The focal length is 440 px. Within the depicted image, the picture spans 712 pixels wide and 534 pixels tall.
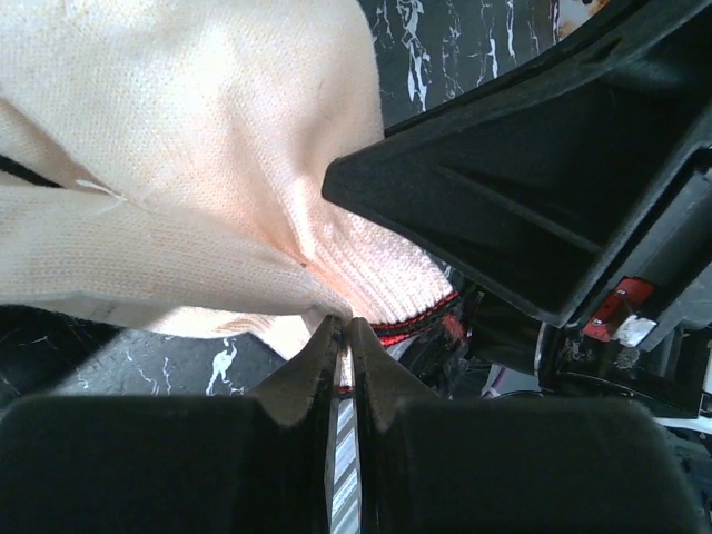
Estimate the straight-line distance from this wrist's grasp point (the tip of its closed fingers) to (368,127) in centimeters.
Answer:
7.0

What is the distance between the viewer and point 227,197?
0.443ft

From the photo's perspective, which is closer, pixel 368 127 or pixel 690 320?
pixel 690 320

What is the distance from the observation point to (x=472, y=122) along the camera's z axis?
110mm

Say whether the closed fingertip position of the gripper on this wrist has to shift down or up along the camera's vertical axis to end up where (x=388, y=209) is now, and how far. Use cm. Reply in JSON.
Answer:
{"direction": "up", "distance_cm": 3.7}

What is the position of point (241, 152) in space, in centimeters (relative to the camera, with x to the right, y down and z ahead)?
(-3.2, -3.6, 13.3)

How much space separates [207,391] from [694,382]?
0.267 metres

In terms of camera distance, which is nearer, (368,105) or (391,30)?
(368,105)

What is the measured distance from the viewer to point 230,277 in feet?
0.411

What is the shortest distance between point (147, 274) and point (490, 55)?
304 mm

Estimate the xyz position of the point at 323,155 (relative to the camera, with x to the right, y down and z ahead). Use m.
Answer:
(-0.008, -0.038, 0.145)

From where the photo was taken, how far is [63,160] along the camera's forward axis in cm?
11.4

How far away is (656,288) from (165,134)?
0.440 ft

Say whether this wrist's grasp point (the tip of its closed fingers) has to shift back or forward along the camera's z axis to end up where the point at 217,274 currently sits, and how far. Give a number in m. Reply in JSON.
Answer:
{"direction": "back", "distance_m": 0.027}

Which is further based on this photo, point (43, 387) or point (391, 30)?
point (391, 30)

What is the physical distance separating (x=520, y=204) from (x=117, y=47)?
0.112m

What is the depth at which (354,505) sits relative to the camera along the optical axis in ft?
0.911

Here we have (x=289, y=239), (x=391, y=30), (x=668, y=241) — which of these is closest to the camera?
(x=668, y=241)

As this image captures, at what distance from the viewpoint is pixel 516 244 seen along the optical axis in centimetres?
12.1

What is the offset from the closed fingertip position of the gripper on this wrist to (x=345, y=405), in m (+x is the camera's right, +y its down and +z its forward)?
(0.000, 0.059, 0.102)

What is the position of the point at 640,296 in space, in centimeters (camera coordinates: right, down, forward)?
(7.1, 0.6, 10.5)

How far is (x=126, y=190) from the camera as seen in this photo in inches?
4.68

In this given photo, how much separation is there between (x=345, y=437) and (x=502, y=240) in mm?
179

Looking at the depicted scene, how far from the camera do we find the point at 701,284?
0.313ft

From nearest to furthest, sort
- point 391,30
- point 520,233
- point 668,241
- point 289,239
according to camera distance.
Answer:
1. point 668,241
2. point 520,233
3. point 289,239
4. point 391,30

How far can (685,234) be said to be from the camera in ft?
0.315

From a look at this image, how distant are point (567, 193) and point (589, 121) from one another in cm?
1.8
